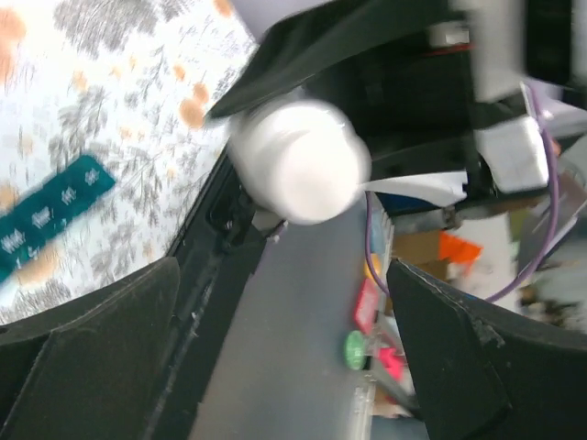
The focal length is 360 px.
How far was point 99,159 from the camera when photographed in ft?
1.179

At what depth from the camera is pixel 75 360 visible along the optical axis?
7.7cm

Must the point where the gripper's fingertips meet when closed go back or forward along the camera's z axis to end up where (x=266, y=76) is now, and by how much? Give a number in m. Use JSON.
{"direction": "forward", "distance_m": 0.026}

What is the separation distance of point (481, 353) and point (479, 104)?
0.152 m

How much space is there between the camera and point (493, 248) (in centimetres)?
229.8

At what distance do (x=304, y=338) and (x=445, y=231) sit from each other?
2.055 meters

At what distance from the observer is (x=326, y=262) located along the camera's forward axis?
2.294 ft

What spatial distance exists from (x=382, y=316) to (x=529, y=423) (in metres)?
0.805

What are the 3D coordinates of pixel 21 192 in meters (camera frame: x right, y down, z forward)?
(-0.224, -0.026, 0.300)

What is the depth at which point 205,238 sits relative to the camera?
0.460 m

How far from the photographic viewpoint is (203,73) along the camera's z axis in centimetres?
50.0

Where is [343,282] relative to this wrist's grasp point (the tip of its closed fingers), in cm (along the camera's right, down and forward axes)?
(12.0, 10.5, 59.6)

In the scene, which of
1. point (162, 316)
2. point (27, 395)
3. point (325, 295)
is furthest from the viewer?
point (325, 295)

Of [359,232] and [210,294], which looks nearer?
[210,294]

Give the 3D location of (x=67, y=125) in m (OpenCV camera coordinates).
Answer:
(-0.208, -0.094, 0.339)

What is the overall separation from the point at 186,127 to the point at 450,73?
0.355 metres

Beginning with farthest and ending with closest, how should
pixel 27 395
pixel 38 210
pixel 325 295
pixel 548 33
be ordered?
pixel 325 295 > pixel 38 210 > pixel 548 33 > pixel 27 395

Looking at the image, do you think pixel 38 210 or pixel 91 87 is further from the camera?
pixel 91 87

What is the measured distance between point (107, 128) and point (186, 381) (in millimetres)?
288

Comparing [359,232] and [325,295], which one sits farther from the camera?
[359,232]

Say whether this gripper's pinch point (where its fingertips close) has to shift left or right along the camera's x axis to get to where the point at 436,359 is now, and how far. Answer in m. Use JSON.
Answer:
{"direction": "right", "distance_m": 0.044}

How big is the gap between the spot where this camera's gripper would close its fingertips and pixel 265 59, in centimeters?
11.6

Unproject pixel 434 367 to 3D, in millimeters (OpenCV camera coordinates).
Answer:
(43, 42, 103)

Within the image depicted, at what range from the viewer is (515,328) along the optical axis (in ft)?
0.249

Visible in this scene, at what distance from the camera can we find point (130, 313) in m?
0.103

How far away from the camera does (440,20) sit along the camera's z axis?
0.509ft

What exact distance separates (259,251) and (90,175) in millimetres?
269
